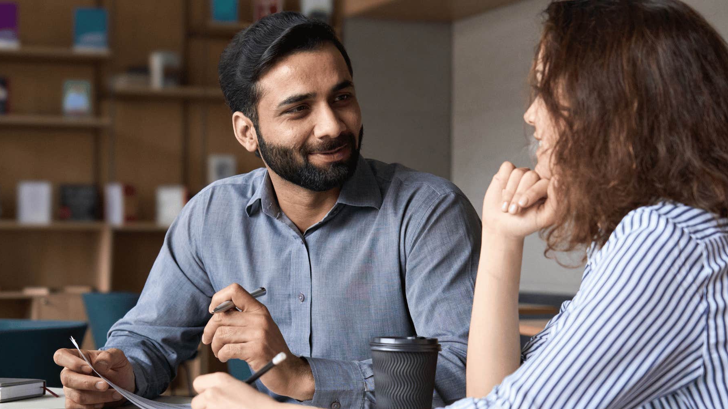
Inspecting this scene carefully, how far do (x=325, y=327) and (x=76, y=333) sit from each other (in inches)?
50.4

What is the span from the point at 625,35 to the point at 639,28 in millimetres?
19

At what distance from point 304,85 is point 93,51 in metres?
4.07

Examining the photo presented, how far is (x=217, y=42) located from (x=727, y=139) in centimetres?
528

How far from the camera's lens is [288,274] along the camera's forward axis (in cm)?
175

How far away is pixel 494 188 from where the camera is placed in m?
1.24

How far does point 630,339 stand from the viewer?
89 cm

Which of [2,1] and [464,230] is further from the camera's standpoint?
[2,1]

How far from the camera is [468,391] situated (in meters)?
1.27

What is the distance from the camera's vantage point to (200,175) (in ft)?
19.3

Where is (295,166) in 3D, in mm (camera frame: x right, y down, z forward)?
(-150, -83, 1751)

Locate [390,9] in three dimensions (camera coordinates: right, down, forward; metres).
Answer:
(0.18, -1.34, 5.46)

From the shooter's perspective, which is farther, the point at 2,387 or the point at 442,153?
the point at 442,153

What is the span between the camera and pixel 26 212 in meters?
5.34

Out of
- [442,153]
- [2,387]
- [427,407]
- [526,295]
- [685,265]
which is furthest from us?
[442,153]

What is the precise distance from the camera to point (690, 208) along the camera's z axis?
3.19 ft

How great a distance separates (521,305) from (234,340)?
3306 mm

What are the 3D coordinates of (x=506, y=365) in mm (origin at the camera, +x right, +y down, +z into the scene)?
(219, 248, 1237)

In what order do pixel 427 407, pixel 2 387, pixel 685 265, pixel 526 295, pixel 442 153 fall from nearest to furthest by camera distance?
pixel 685 265, pixel 427 407, pixel 2 387, pixel 526 295, pixel 442 153

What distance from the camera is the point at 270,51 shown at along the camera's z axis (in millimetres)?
1731

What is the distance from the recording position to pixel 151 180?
18.9 ft

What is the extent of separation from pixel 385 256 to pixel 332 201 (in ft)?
0.64
